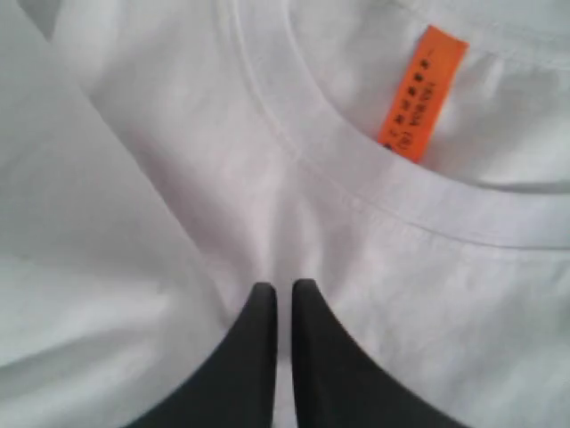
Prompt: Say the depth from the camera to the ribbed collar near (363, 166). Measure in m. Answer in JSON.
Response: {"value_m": 0.148}

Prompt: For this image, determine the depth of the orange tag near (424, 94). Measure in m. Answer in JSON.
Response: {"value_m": 0.149}

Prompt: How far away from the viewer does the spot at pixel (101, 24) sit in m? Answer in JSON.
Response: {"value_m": 0.154}

